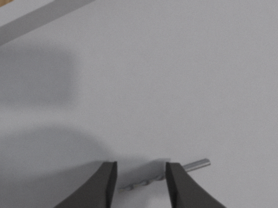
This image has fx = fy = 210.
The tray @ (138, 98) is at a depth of 4.4 in.
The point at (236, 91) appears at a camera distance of 4.4 in.
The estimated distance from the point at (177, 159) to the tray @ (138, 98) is 1.6 in.
